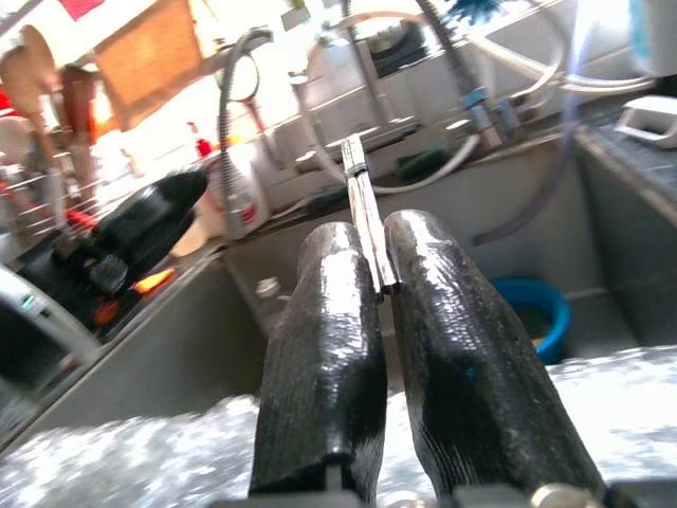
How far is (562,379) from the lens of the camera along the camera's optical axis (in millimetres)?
136

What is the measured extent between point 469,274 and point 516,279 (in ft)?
1.69

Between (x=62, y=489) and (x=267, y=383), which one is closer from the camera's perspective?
(x=267, y=383)

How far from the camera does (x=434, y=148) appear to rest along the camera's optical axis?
54.0 cm

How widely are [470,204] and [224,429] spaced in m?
0.43

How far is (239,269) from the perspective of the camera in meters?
0.68

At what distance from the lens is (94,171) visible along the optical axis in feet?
2.21

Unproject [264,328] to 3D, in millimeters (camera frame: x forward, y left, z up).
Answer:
(696, 122, -133)

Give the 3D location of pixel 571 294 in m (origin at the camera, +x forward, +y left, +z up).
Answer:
(0.532, -0.295, -0.059)

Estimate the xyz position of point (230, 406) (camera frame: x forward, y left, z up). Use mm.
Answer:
(204, 53, -77)

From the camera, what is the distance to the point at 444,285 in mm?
65

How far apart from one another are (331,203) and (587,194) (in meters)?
0.31

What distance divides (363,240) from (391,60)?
0.52 metres

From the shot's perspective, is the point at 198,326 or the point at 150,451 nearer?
the point at 150,451

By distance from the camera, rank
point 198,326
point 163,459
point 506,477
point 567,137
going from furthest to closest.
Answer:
point 198,326
point 567,137
point 163,459
point 506,477

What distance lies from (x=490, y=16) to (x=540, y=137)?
0.17 m

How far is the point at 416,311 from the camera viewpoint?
0.215 ft

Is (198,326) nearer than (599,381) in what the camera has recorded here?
No

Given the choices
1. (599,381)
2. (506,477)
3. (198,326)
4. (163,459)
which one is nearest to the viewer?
(506,477)

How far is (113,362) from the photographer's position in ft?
1.55

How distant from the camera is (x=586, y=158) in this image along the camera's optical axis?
0.40m

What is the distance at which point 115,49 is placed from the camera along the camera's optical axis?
2.109 ft

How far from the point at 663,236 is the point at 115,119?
735 mm
